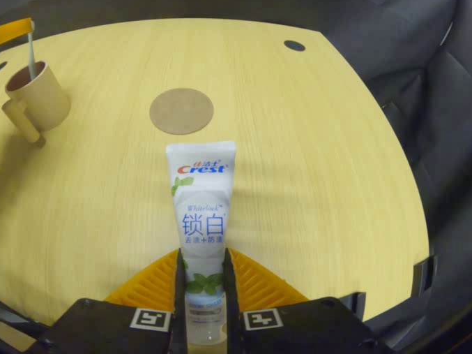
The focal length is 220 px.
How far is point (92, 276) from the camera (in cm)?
18.1
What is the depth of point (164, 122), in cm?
29.5
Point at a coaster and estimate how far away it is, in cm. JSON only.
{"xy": [181, 110], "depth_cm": 30.8}
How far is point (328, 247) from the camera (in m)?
0.209
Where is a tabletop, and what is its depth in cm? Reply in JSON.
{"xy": [290, 176], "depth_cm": 26.0}
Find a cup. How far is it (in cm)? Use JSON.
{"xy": [37, 98], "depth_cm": 23.5}
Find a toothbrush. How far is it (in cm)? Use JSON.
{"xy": [31, 56], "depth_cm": 20.4}
